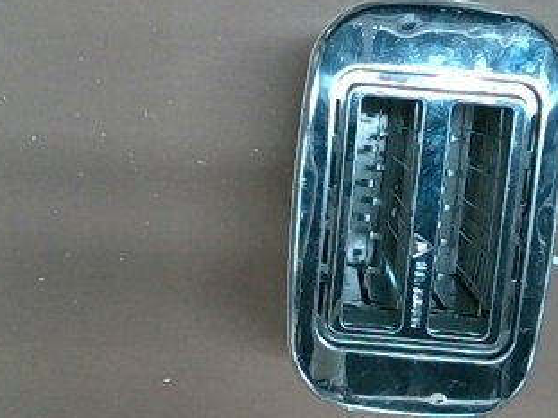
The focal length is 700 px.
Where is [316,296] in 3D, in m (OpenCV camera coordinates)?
(0.023, 0.052, 0.418)

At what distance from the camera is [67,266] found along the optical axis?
61.0 centimetres

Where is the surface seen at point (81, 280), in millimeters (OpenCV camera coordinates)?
(-171, 62, 612)

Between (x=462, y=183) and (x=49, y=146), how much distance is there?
343 millimetres

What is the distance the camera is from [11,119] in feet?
1.942

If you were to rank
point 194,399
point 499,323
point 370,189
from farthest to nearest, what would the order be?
point 194,399
point 370,189
point 499,323

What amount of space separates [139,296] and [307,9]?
0.932 feet

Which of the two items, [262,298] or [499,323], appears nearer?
[499,323]

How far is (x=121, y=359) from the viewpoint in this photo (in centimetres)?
62.2

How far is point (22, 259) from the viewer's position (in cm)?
61.1

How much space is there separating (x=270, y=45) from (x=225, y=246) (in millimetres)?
174

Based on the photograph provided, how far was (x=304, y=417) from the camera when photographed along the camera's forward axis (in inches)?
24.40

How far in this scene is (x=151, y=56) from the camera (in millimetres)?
578

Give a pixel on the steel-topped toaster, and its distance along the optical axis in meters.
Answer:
[427,205], 0.408 meters

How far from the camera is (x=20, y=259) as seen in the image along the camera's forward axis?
61.1 centimetres

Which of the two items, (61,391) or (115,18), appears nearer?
(115,18)

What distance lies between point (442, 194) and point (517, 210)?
47 mm

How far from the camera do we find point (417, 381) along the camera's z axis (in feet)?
1.377
